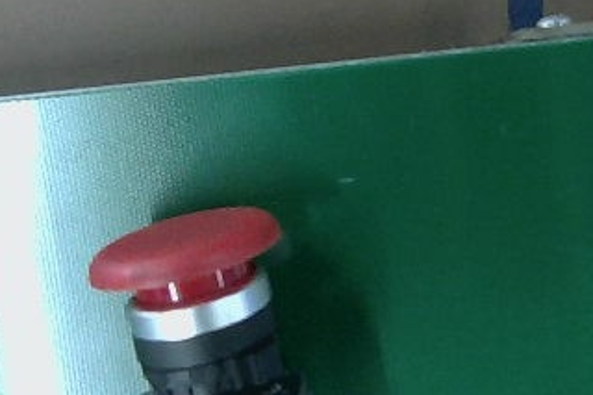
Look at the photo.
By my estimate, the red button @ <186, 260> is 16.9 cm from the camera.
Along its longest axis, the red button @ <186, 260> measures 3.9 cm.
